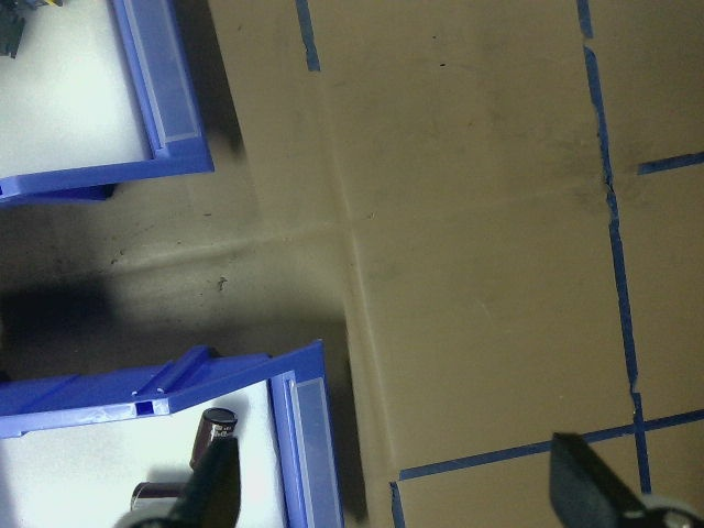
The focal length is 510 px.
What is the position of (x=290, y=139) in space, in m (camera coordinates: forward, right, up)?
(0.440, -0.057, 0.107)

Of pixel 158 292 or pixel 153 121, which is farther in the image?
pixel 158 292

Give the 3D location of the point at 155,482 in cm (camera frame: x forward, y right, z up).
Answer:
(44.0, -17.4, -19.0)

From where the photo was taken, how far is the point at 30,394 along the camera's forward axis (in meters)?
0.390

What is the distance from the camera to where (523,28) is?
0.438 metres

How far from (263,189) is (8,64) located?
0.225 m

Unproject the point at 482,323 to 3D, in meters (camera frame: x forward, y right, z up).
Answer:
(0.464, 0.115, -0.055)

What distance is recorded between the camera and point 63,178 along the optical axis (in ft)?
1.058

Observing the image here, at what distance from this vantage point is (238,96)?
1.427 ft

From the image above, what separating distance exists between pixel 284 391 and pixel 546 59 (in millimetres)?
357

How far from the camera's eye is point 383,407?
468 mm

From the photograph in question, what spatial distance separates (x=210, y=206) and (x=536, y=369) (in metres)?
0.329

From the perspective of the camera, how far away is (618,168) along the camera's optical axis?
45.4 cm

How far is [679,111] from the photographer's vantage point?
1.478 feet

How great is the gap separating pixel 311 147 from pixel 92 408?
0.261 m

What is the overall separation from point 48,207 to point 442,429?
40.2 cm

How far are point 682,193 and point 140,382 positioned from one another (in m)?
0.487

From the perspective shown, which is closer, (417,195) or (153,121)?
(153,121)

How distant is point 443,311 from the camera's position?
461 mm

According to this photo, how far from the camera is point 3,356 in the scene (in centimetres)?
45.0

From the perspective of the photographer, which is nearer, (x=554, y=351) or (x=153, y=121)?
(x=153, y=121)
